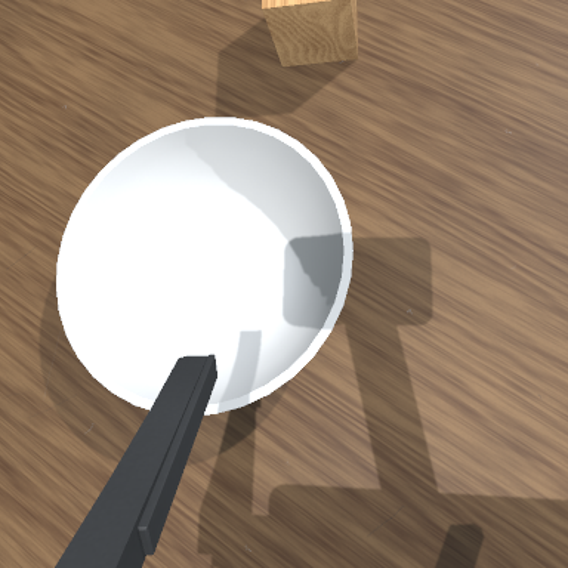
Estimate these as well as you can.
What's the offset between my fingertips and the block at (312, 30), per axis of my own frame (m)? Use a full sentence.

For the jaws to reach the block at (312, 30), they need to travel 0.034 metres to the left, 0.069 metres up and 0.119 metres forward.

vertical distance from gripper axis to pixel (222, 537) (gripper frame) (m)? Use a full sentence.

On the wrist cam picture, pixel (222, 537) is away from where the fingers aim, vertically, by 0.086 metres down.

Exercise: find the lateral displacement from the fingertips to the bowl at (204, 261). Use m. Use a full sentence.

For the fingers to line up with the bowl, the hand should shift 0.075 metres to the left.

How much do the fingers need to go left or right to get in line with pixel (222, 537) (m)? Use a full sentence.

The left-right offset of pixel (222, 537) with respect to the end effector is 0.062 metres to the left.

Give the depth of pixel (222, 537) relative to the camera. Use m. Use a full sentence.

From the lens, pixel (222, 537) is about 0.168 metres away.

